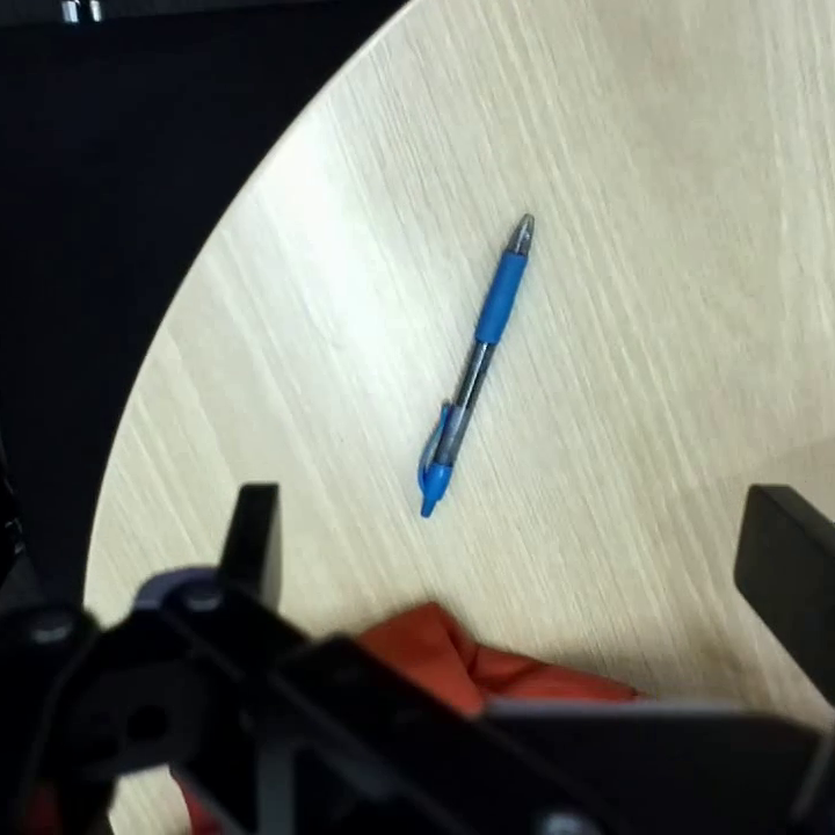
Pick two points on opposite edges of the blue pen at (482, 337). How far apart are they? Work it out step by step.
Actual size ≈ 13.2 cm
Endpoints: (422, 505), (527, 215)
Apparent size = √((527 - 422)² + (505 - 215)²) = 308 px
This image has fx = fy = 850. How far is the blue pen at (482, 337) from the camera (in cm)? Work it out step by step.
Distance from the camera = focal length · actual size / apparent size = 850 · 13.2 / 308 = 36.4 cm
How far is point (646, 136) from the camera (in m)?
0.329
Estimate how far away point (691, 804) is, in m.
0.082
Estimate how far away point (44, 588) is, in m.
0.700
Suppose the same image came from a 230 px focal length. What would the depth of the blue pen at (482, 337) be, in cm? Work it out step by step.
Distance from the camera = focal length · actual size / apparent size = 230 · 13.2 / 308 = 9.9 cm
